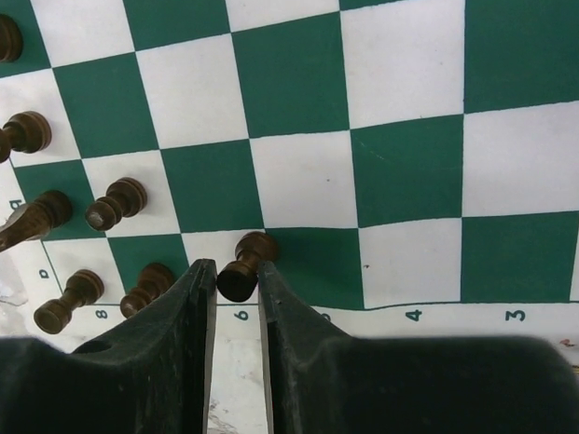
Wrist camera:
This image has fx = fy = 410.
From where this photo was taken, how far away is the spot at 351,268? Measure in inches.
approximately 6.6 in

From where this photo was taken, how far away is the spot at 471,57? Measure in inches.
approximately 5.2 in

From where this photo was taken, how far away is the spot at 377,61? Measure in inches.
approximately 5.3 in

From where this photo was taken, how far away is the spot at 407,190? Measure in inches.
approximately 5.9 in

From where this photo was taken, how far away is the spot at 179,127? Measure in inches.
approximately 6.0 in

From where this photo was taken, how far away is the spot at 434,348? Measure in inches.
approximately 1.4 in

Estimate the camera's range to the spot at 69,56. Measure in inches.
approximately 5.8 in

